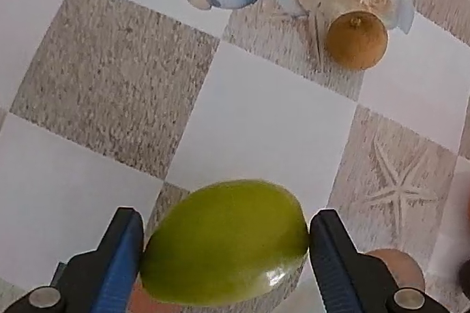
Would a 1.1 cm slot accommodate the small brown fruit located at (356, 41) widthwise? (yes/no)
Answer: No.
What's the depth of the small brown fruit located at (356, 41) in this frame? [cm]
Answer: 16.5 cm.
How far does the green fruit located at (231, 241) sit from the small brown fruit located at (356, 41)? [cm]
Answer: 10.0 cm.
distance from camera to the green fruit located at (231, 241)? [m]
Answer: 0.106 m.
